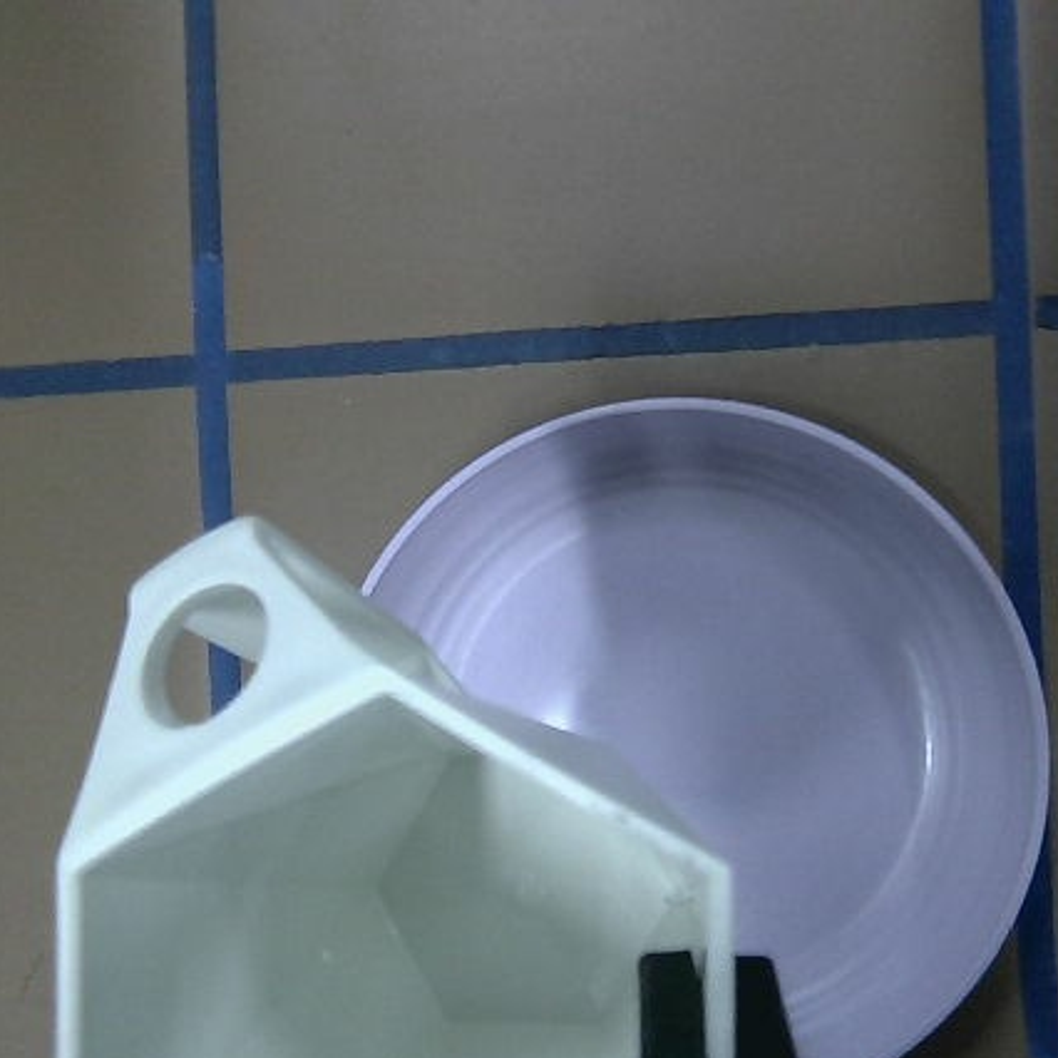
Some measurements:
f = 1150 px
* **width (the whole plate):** 112 mm
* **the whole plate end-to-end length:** 182 mm
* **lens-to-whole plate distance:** 330 mm
